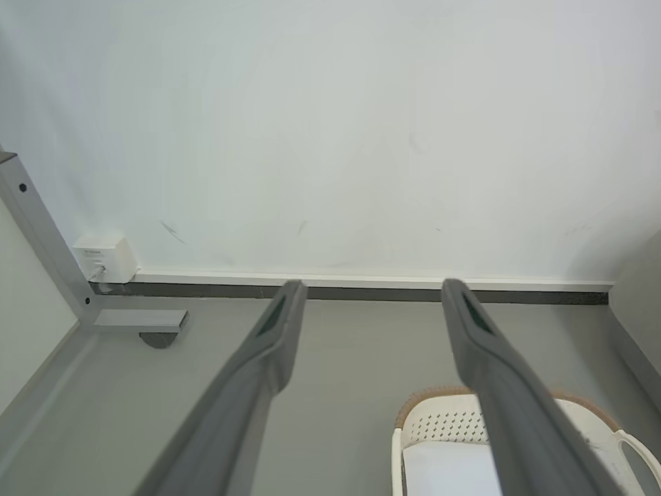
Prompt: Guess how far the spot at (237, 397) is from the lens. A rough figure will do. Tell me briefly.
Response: Around 7 cm.

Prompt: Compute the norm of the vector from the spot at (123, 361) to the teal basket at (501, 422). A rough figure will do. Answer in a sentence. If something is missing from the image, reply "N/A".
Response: N/A

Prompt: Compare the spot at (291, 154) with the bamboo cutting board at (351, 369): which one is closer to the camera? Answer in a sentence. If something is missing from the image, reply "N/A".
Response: N/A

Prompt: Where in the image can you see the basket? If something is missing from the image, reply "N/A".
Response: (441, 419)

